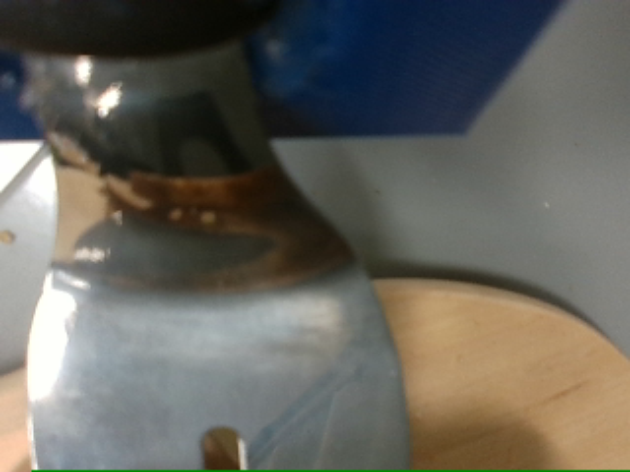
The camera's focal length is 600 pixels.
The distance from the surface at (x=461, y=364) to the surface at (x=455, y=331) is 0.007 m.
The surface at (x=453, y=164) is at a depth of 0.125 m.
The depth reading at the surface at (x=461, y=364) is 0.114 m.
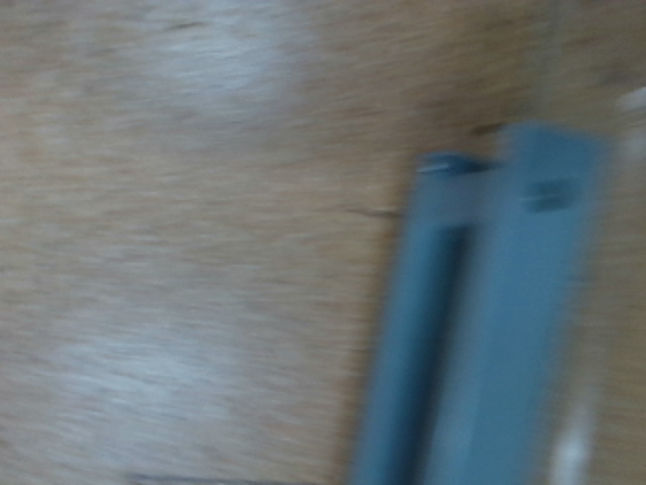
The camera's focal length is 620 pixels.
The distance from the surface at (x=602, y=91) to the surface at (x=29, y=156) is 0.179 m.
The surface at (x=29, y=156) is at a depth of 0.172 m.
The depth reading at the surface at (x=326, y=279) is 0.190 m.
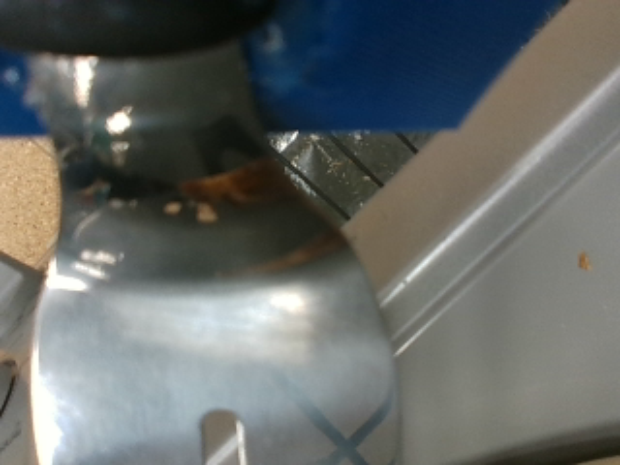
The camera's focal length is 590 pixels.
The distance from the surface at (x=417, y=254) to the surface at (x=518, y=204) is 0.021 m.
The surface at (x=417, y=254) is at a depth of 0.113 m.
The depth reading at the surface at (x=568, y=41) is 0.113 m.
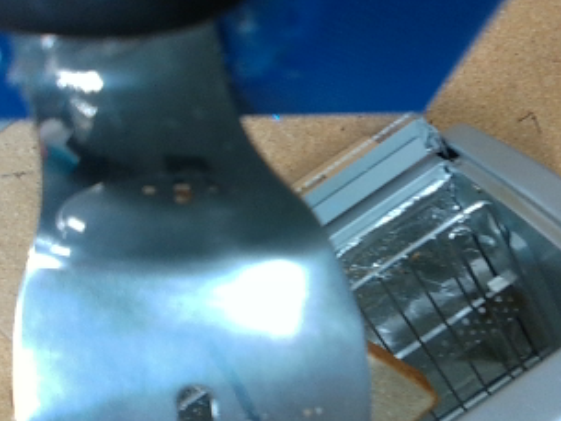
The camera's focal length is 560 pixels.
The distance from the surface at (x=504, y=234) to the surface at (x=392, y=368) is 0.097 m.
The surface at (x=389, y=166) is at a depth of 0.347 m.
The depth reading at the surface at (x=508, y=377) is 0.434 m.
